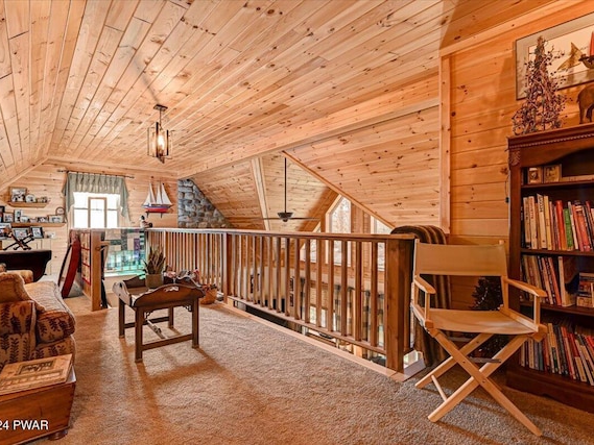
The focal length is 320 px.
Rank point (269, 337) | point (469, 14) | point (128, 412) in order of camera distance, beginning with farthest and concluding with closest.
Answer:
point (269, 337) > point (469, 14) > point (128, 412)

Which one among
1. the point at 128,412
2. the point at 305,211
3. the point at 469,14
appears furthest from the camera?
the point at 305,211

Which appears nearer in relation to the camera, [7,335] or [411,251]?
[7,335]

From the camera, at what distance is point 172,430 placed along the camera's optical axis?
4.96 ft

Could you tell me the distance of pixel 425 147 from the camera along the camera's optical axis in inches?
130

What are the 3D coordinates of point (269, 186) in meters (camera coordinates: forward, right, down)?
(5.91, -0.50, -0.68)

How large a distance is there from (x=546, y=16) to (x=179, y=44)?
2.37m

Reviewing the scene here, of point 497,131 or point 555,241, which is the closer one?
point 555,241

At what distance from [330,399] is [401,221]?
135 inches

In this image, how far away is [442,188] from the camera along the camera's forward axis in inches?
95.3

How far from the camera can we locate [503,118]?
211cm

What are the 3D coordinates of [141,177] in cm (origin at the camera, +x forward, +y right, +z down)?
(678, -328, -95)

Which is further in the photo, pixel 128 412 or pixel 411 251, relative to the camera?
pixel 411 251

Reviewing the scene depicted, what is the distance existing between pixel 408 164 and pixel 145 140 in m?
3.71

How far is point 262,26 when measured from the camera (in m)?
2.06

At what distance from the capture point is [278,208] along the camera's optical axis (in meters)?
6.35

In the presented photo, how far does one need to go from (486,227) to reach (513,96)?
886mm

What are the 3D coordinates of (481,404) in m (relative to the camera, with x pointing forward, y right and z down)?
(1.72, 1.01, 1.00)

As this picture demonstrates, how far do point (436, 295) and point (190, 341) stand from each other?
196 cm

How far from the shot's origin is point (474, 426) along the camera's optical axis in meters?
1.54

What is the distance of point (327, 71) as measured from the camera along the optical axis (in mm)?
2696

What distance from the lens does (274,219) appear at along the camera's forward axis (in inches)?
250

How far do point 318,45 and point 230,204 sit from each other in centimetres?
544
